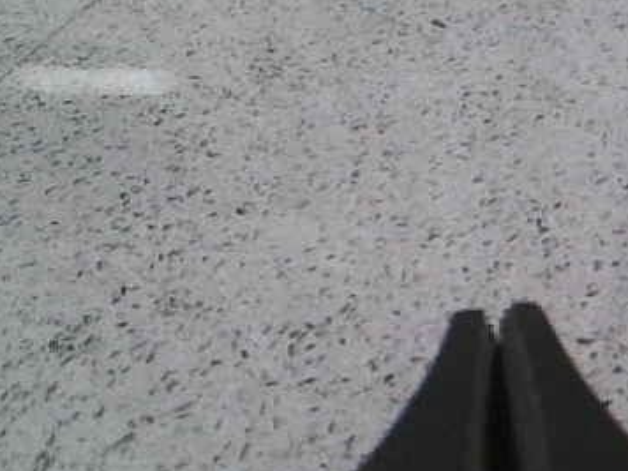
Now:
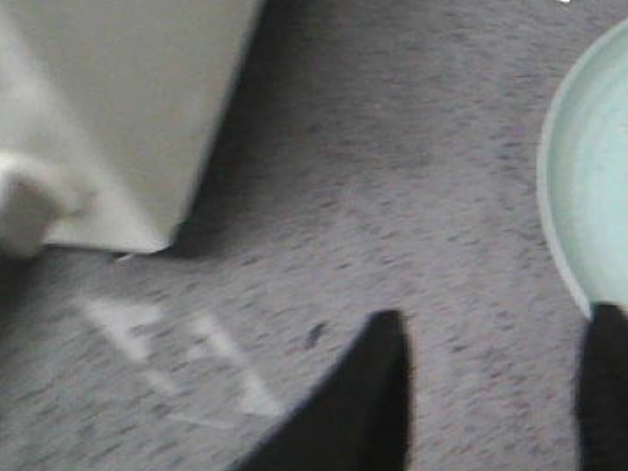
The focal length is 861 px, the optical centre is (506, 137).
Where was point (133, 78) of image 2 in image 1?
out of view
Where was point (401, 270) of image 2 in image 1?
out of view
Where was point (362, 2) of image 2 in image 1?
out of view
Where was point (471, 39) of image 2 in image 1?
out of view
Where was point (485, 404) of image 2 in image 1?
out of view
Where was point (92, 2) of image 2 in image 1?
out of view
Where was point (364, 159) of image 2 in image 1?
out of view
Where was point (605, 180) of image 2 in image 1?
out of view
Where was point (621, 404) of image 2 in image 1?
on the gripper
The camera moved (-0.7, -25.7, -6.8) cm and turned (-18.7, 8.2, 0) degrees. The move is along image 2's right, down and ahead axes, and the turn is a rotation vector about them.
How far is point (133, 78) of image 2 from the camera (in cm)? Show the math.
In image 1: out of view, so can't triangulate
Depth by eye ~ 27.9 cm
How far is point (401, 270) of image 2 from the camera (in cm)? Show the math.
In image 1: out of view, so can't triangulate
Depth by eye ~ 35.9 cm
